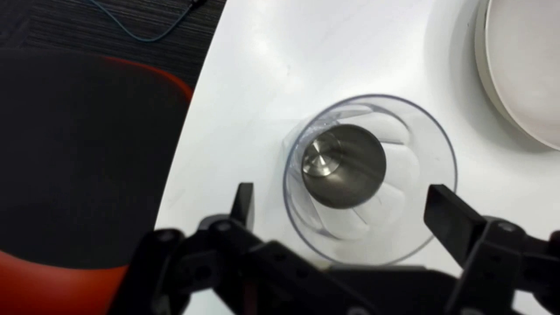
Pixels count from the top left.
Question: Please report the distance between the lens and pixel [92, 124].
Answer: 612 millimeters

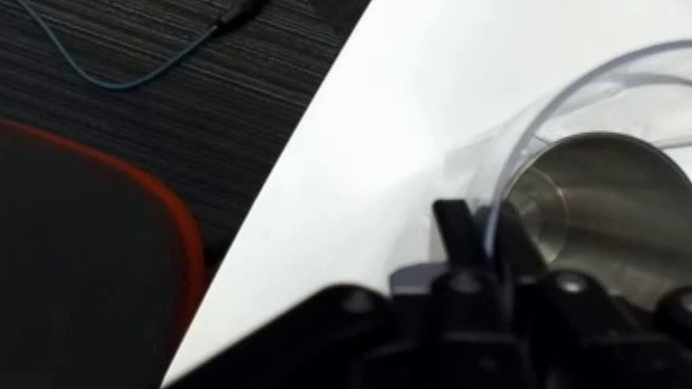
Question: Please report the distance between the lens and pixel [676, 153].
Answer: 204 millimeters

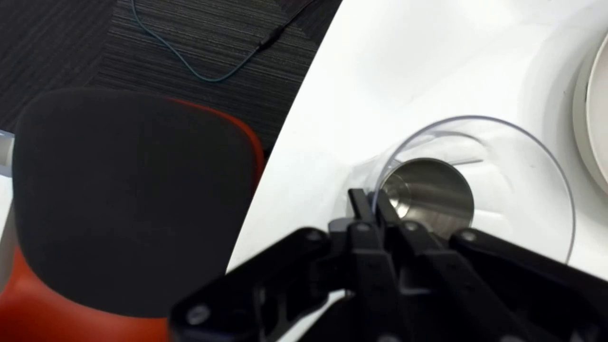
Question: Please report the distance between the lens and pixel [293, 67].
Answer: 1089 millimeters

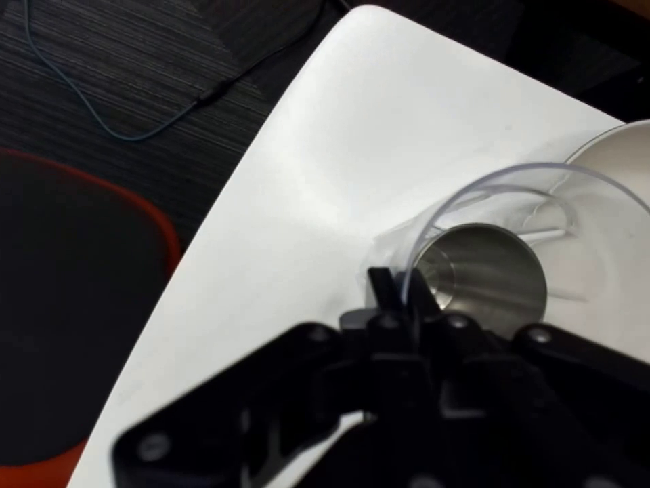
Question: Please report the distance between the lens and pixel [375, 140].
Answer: 401 millimeters

